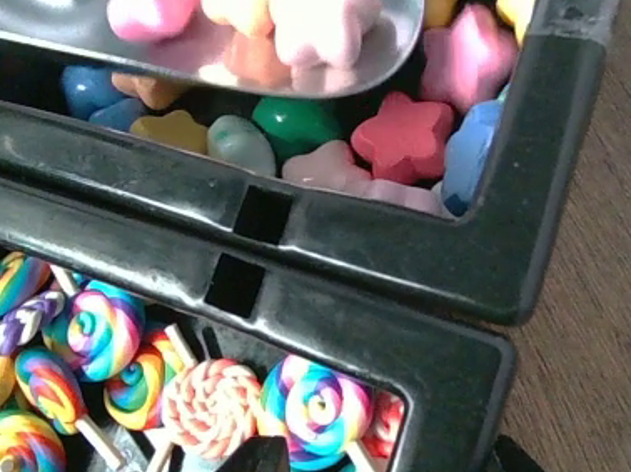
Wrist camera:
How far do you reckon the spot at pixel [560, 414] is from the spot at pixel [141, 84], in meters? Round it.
About 0.12 m, straight-line.
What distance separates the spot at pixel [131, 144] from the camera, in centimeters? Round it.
Maybe 9 cm.
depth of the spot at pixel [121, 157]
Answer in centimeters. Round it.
Looks like 9 cm.
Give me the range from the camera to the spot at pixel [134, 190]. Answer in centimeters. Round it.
The spot at pixel [134, 190] sits about 9 cm away.
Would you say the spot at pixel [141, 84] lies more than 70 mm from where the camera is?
Yes.
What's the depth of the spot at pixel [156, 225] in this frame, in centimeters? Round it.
Roughly 9 cm.
